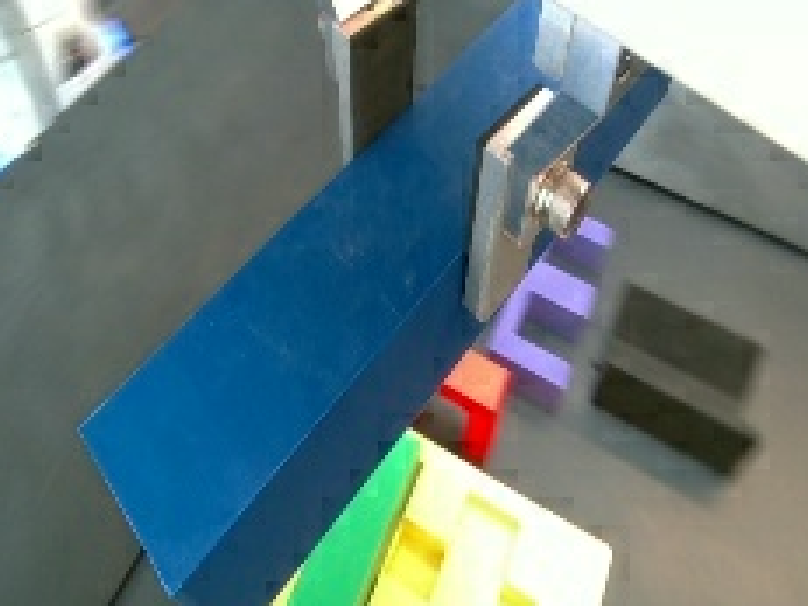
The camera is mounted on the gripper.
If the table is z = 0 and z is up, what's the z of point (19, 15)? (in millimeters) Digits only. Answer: 173
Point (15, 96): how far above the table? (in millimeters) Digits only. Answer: 107
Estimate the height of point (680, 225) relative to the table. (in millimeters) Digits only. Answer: 0
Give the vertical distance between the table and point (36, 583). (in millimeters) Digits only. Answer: 43
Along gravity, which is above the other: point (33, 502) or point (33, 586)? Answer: point (33, 502)
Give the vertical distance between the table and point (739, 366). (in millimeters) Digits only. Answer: 22
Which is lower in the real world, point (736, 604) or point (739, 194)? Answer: point (736, 604)
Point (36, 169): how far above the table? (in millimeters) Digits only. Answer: 156
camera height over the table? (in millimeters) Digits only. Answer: 409
